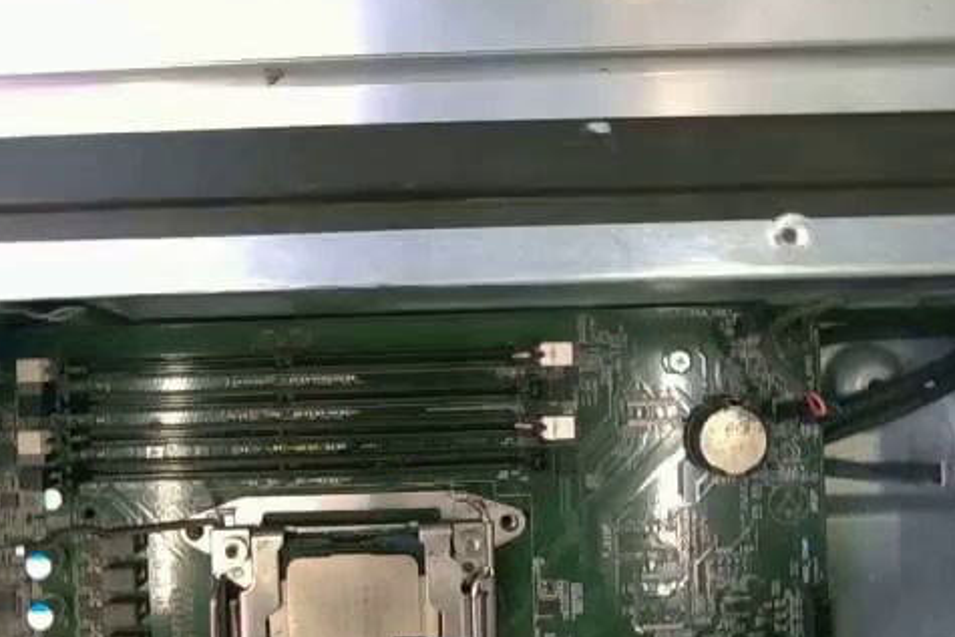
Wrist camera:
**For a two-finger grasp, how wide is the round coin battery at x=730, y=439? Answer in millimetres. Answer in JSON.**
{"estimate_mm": 24}

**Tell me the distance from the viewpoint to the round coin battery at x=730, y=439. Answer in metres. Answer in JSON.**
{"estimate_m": 0.237}

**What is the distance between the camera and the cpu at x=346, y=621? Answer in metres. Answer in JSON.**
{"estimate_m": 0.234}

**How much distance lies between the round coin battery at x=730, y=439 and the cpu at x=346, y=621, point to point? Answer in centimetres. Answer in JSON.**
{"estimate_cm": 12.6}

